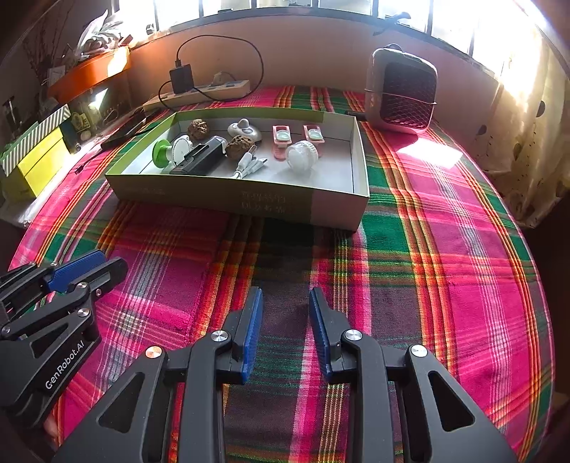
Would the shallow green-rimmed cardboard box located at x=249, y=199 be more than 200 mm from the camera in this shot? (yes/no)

no

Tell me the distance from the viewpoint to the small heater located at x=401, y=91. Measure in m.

I'd estimate 0.220 m.

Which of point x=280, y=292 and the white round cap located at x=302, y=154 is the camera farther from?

Farther: the white round cap located at x=302, y=154

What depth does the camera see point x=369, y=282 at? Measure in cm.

Its depth is about 13.4 cm.

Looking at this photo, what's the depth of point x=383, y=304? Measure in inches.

Looks like 4.9 in.

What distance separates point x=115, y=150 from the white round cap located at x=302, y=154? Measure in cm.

32.3 cm

